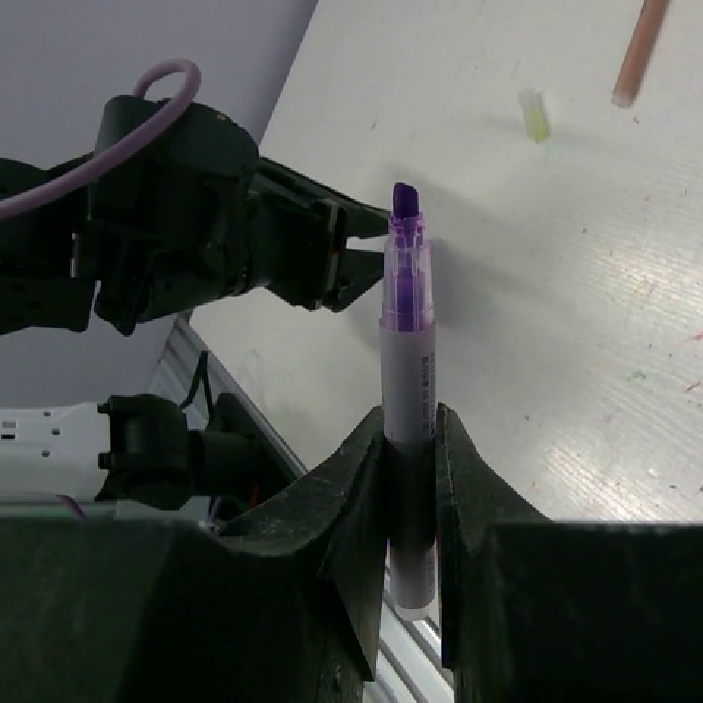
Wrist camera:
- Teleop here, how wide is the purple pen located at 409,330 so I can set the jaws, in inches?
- 0.4in
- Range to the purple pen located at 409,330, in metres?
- 0.107m
